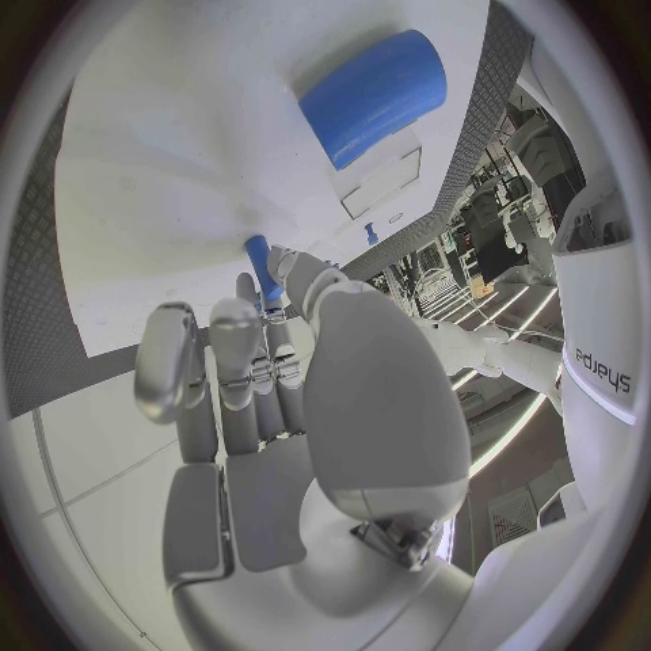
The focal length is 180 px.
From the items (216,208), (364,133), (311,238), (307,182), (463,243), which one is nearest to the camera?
(364,133)

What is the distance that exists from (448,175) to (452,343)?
338 mm

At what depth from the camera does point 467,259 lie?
8.501 feet

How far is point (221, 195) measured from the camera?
0.082 metres

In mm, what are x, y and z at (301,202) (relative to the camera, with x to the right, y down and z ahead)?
(-13, -71, 123)

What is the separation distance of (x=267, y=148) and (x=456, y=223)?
143.42 inches

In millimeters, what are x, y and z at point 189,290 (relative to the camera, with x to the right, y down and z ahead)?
(-111, -23, 133)

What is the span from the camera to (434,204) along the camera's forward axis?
0.244m

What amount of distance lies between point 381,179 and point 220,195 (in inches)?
4.31

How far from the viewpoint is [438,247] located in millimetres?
1997

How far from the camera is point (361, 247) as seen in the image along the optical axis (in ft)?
0.934

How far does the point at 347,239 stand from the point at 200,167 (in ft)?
0.625

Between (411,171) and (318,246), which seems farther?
(318,246)

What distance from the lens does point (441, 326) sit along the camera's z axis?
1.318 ft

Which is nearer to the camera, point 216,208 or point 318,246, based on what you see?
point 216,208

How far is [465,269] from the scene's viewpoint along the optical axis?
2639 mm

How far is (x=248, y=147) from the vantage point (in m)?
0.068

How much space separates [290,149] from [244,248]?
0.242 ft

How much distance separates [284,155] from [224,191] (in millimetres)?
36

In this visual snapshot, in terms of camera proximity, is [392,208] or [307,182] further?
[392,208]

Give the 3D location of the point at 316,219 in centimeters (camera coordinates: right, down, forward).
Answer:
(-0.2, -7.4, 15.2)

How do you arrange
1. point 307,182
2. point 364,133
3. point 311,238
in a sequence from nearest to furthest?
point 364,133 < point 307,182 < point 311,238

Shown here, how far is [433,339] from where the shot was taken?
1.311ft
